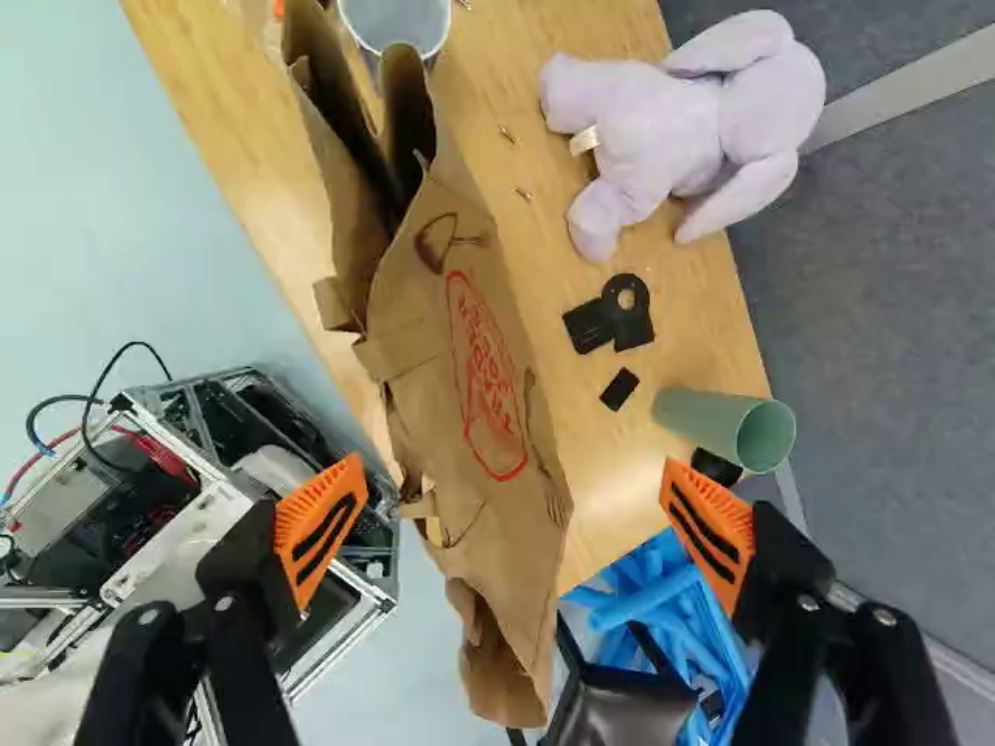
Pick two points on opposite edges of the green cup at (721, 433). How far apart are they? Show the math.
Physical size ≈ 7.2 cm
Edge pixels: (719, 454), (727, 396)
Size in pixels = √((727 - 719)² + (454 - 396)²) = 59 px
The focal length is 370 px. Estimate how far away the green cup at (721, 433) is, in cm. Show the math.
Depth = focal length · physical size / size in pixels = 370 · 7.2 / 59 = 45.2 cm
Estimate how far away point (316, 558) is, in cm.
13.5
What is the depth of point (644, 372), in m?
0.564
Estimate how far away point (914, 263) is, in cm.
39.8
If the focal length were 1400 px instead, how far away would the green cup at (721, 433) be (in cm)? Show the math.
Depth = focal length · physical size / size in pixels = 1400 · 7.2 / 59 = 170.8 cm
